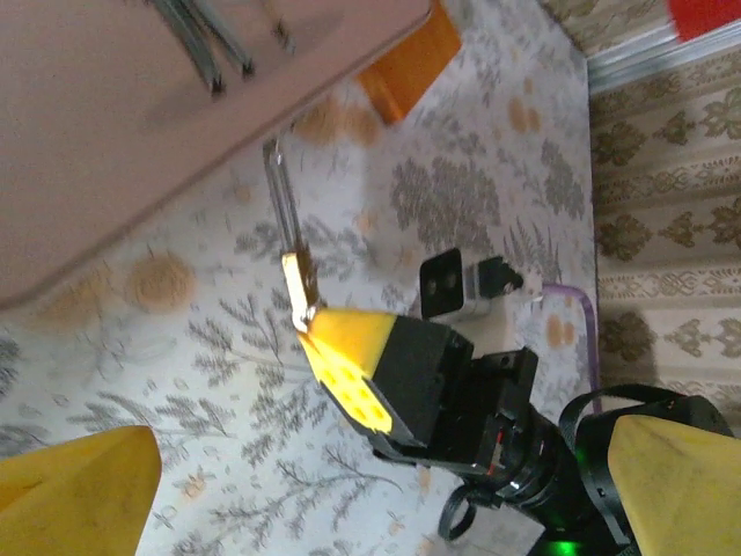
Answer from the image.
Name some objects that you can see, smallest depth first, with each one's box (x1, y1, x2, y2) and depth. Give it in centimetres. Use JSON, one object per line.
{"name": "pink board", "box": [0, 0, 430, 308], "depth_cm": 12.1}
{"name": "silver metal tool", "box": [153, 0, 223, 95], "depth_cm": 13.7}
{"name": "silver metal tool", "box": [181, 0, 255, 78], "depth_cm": 14.6}
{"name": "silver metal tool", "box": [261, 0, 295, 53], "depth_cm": 16.4}
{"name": "orange block", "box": [358, 0, 461, 124], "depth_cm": 31.5}

